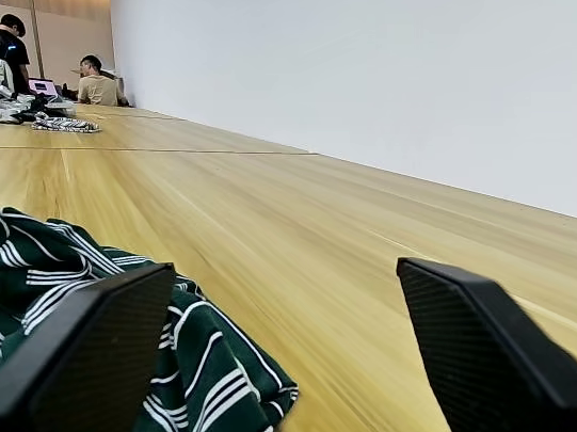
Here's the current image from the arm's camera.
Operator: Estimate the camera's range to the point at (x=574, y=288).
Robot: ~30.8 centimeters
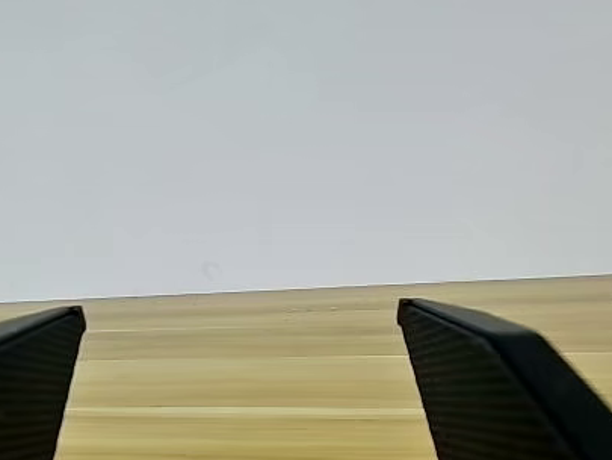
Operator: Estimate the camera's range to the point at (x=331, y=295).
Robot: ~57.8 centimeters
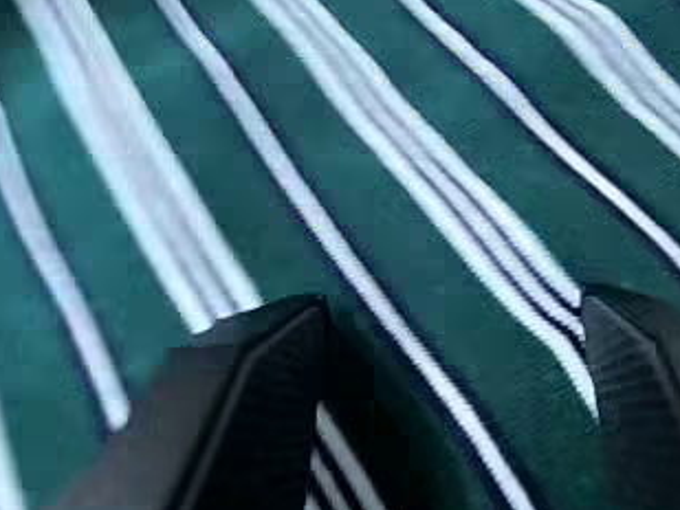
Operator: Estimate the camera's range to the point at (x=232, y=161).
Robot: ~12.2 centimeters
